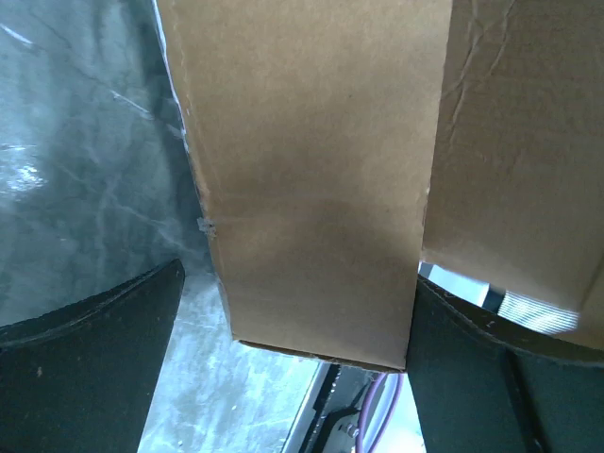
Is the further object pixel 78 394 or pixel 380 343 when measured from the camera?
pixel 380 343

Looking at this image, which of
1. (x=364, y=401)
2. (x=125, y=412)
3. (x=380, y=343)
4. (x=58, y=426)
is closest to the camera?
(x=58, y=426)

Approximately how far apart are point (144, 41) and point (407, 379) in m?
0.46

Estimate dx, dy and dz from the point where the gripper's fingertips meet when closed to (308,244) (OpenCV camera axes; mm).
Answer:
(8, -13, -33)

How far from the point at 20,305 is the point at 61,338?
5.3cm

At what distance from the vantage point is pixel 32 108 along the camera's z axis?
101 mm

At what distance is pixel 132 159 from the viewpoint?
0.13 m

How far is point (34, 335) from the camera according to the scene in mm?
76

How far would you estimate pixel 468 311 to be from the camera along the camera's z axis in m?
0.10

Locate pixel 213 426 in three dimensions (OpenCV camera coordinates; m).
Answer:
(-0.049, 0.111, 0.207)

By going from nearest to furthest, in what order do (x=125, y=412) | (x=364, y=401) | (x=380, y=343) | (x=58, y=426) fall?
(x=58, y=426) → (x=125, y=412) → (x=380, y=343) → (x=364, y=401)

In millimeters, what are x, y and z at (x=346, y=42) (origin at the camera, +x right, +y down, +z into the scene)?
(11, -44, 88)

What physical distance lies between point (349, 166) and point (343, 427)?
0.31 metres

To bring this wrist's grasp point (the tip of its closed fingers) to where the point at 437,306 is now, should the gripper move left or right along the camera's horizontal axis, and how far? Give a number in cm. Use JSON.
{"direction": "right", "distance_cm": 4.3}

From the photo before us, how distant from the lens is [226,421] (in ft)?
0.71

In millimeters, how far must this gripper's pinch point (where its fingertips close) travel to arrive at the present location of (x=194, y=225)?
44

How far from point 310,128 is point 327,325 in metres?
0.07

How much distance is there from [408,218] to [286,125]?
0.04 metres

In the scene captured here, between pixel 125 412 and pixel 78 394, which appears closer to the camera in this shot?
pixel 78 394

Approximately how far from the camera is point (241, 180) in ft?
0.36

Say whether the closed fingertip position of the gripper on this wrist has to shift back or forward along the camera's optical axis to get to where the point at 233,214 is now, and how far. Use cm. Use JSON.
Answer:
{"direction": "back", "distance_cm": 3.4}

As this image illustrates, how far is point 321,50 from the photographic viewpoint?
0.293 feet

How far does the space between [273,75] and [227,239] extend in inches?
2.08

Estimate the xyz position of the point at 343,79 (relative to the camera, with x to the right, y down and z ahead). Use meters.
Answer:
(0.011, -0.037, 0.092)

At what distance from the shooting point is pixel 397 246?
111 mm

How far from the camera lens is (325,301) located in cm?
12.5

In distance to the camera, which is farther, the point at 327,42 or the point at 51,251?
the point at 51,251
